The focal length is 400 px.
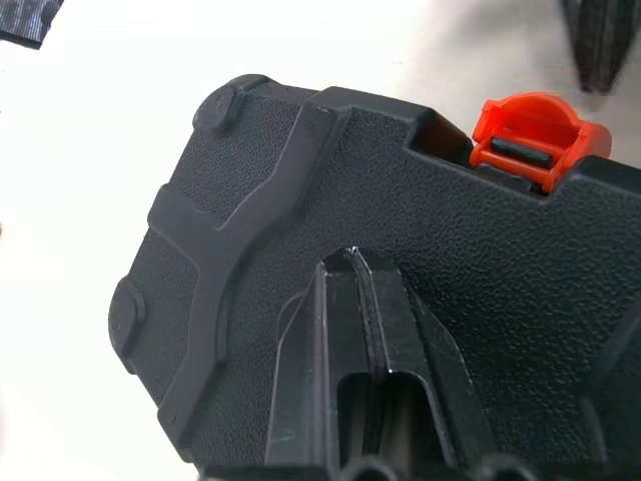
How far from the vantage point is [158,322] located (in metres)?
0.14

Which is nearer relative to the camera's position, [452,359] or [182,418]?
[452,359]

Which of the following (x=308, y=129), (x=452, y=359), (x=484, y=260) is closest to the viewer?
(x=452, y=359)

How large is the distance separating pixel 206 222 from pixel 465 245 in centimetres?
8.2

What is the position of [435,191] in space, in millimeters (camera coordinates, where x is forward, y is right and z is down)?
(96, 28, -12)

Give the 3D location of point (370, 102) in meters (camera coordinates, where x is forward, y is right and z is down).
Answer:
(0.110, 0.014, -0.039)

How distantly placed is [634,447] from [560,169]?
0.182 feet

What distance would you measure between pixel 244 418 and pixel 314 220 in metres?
0.06

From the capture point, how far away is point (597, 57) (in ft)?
0.36

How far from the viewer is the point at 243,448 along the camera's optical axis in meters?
0.11

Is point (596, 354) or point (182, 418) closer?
point (596, 354)

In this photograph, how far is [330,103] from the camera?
11.2 cm

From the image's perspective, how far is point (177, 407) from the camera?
0.12 metres

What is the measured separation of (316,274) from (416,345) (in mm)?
25

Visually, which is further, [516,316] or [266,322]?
[266,322]

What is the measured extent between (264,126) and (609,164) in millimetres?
92

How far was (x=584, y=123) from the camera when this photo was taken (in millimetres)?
84

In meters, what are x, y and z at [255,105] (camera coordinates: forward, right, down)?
(0.130, -0.021, -0.045)

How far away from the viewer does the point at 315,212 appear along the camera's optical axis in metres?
0.11

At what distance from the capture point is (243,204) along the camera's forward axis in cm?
12.2

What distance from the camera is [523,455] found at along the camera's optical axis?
7.9cm

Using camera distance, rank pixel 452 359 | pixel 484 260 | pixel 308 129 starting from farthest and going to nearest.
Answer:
pixel 308 129 > pixel 484 260 > pixel 452 359
